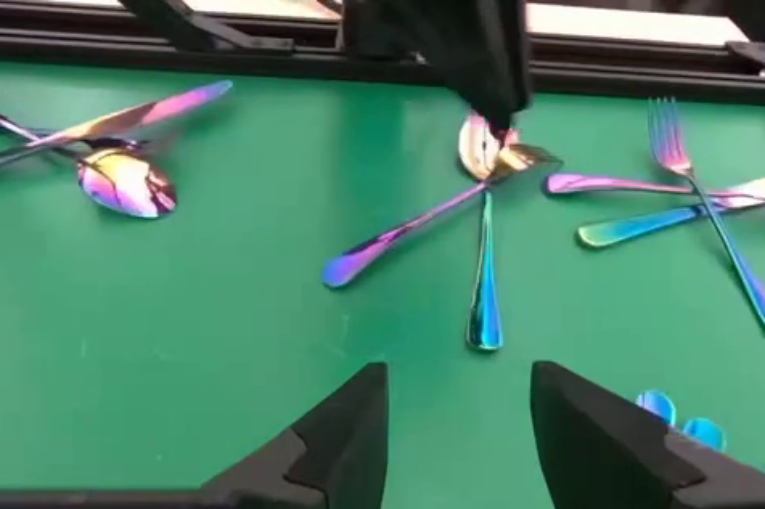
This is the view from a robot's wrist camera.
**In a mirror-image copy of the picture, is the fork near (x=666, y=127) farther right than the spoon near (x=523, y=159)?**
no

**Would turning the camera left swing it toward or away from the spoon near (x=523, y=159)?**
away from

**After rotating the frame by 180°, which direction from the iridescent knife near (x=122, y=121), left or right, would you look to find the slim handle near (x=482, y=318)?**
left

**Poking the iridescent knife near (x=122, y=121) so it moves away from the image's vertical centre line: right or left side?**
right

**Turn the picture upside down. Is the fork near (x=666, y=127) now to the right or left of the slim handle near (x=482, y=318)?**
left

